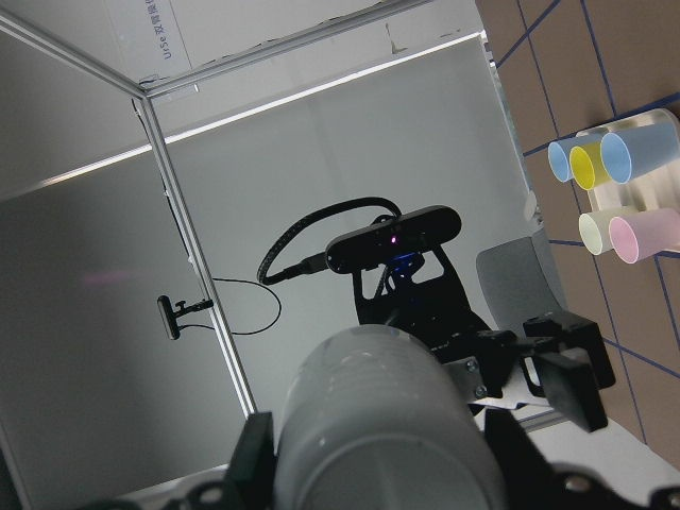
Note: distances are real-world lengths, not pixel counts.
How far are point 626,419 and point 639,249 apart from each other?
649 mm

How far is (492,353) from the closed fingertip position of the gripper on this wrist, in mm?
93

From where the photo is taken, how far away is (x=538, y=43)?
3.341 feet

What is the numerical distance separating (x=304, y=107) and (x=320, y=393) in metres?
2.476

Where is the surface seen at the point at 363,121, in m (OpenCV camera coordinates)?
(0.108, -0.669, 2.475)

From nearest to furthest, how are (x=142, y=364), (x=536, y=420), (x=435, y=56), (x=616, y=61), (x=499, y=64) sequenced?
(x=616, y=61)
(x=499, y=64)
(x=536, y=420)
(x=435, y=56)
(x=142, y=364)

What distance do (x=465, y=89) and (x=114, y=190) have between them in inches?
72.94

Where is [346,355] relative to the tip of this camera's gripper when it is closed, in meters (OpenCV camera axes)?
(-0.010, -0.025, 0.002)

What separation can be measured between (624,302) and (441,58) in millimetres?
1778

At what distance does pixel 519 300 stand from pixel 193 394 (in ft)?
5.580

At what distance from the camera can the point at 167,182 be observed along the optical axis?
1.308m

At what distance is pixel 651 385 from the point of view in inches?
39.52

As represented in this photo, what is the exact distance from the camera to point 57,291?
2.603 m

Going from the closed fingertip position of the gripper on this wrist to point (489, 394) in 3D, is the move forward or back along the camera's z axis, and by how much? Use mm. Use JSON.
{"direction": "forward", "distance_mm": 73}

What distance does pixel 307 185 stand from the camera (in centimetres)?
251.3

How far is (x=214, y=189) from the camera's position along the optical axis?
8.347 feet

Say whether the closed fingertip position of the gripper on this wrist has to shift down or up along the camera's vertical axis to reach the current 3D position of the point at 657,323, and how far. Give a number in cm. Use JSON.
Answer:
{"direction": "down", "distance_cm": 6.9}

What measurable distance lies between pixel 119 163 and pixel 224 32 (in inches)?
33.49

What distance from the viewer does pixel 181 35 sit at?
2.478 meters

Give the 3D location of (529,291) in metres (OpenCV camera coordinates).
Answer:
(0.739, 0.144, 1.951)

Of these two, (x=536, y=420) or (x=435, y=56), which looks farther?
(x=435, y=56)

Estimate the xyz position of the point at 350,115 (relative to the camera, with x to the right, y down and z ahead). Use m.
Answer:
(0.039, -0.701, 2.476)

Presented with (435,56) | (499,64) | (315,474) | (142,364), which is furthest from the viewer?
(142,364)

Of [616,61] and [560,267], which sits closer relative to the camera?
[616,61]

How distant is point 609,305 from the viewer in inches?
42.52

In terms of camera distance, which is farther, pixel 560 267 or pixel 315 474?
pixel 560 267

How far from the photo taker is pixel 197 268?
1.326 m
